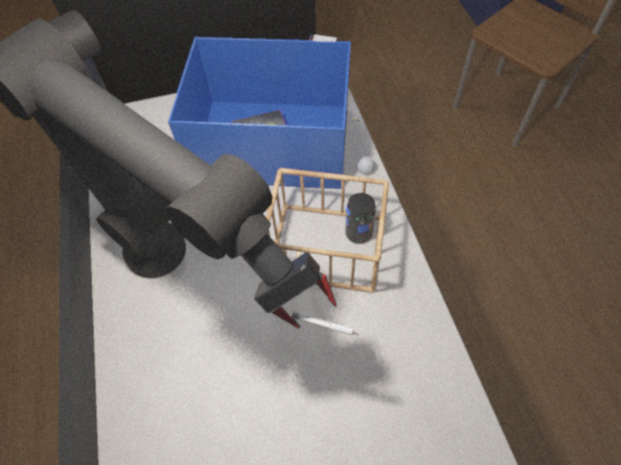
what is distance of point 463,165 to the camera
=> Estimated at 2.5m.
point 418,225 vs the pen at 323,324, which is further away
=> point 418,225
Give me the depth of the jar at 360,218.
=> About 1.1m.
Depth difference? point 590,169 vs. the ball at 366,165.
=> Point 590,169 is 1.2m farther back.
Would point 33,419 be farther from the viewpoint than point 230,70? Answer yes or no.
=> yes
